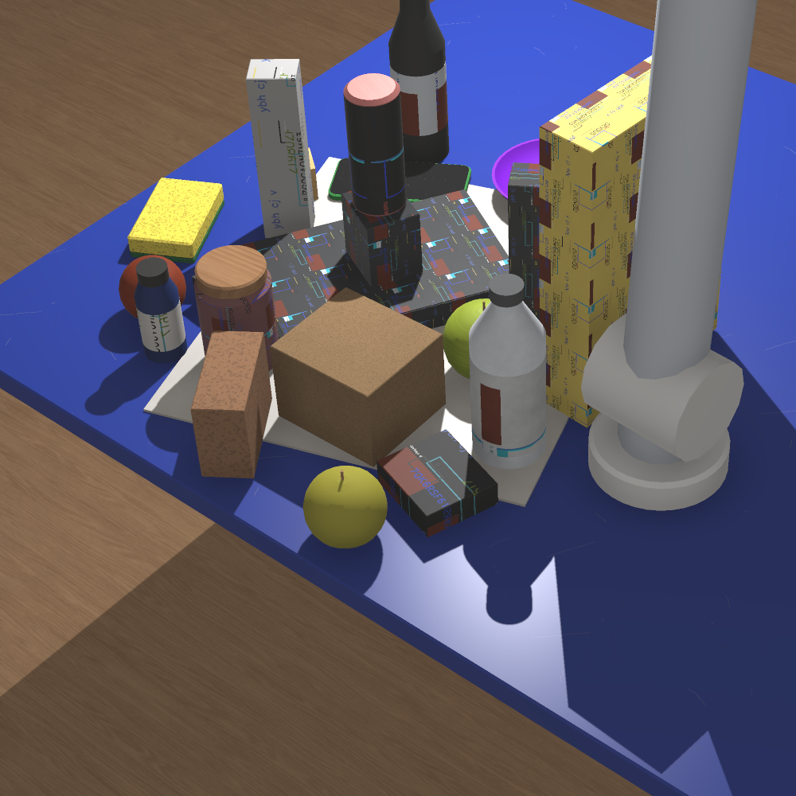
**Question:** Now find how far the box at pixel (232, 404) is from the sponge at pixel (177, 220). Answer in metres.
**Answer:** 0.37

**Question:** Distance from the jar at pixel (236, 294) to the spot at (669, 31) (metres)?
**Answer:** 0.52

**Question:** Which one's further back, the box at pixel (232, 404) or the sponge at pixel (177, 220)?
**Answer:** sponge

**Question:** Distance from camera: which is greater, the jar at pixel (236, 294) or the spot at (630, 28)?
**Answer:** spot at (630, 28)

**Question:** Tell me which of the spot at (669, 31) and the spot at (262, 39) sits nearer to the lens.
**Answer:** spot at (669, 31)

